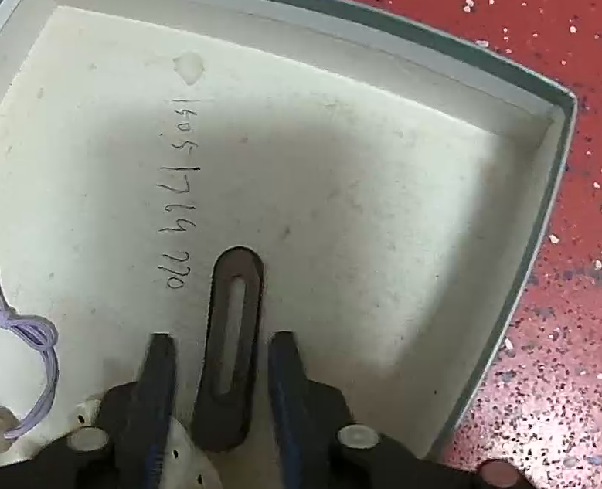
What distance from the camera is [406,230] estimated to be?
0.13m

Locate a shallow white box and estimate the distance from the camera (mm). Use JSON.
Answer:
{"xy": [552, 136], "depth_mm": 101}

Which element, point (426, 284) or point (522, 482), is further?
point (426, 284)

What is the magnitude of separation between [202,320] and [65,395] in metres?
0.06

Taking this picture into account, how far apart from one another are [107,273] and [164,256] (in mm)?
21

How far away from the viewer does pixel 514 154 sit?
12.3 cm

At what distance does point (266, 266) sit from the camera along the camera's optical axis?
0.13m

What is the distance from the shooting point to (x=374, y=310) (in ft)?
0.41

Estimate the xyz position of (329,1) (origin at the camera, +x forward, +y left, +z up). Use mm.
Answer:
(111, -9, 61)

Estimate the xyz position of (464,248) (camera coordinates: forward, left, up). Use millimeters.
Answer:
(125, -45, -1)

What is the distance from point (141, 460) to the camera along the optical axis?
7.3 cm

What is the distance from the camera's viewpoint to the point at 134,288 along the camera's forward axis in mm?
140

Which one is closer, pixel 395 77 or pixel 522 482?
pixel 522 482

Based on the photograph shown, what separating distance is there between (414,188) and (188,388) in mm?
85

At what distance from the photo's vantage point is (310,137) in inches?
5.43

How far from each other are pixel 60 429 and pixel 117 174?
0.09 metres

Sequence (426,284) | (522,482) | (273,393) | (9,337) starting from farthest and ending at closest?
(9,337) > (426,284) > (273,393) > (522,482)

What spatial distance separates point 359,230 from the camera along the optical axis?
0.13 meters
